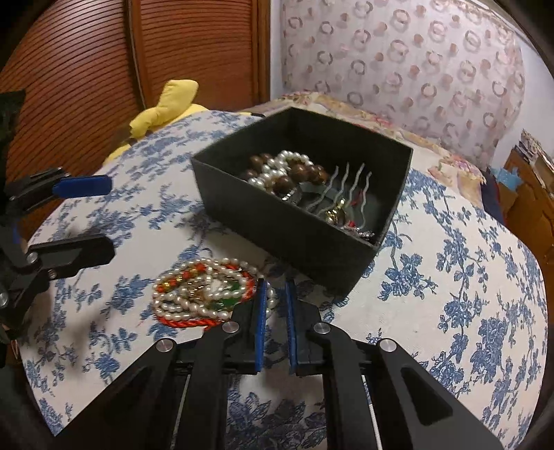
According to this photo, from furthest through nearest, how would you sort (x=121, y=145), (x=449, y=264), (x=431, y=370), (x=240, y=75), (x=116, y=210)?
(x=240, y=75)
(x=121, y=145)
(x=116, y=210)
(x=449, y=264)
(x=431, y=370)

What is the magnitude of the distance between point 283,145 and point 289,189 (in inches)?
3.33

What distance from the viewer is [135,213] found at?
17.9 centimetres

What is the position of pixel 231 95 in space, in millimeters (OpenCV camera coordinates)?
(-241, -748, 965)

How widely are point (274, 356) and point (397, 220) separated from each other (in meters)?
0.15

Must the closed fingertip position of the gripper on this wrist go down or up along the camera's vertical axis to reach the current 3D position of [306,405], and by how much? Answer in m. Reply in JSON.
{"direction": "down", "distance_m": 0.057}

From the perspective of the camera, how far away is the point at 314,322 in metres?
0.09

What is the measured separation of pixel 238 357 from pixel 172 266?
0.331 ft

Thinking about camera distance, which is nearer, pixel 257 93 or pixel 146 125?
pixel 146 125

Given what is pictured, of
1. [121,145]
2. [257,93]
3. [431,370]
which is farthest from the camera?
[257,93]

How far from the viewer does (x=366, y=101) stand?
154.8 centimetres

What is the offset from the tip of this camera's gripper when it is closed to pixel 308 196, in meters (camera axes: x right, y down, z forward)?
(0.025, -0.067, 0.043)

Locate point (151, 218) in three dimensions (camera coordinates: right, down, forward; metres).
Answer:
(-0.115, -0.014, 0.173)

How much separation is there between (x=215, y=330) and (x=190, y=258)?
8.4 centimetres

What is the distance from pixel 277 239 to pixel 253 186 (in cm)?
3.7

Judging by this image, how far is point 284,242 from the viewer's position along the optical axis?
0.411ft

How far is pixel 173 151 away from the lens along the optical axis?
25.2 centimetres

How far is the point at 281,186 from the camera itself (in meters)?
0.15

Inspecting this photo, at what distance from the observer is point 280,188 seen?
0.497 ft

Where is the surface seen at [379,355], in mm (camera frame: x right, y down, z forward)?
(37, 43, 61)

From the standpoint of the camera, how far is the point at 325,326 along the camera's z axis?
3.10 inches

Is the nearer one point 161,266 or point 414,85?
point 161,266

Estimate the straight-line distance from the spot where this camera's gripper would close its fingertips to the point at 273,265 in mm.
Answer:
21

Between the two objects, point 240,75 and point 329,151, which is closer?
point 329,151

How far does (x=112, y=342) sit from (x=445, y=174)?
116.8 cm

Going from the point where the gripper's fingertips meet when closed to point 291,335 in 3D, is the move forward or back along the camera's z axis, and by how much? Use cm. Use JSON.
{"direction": "back", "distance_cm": 5.2}

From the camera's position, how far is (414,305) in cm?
12.1
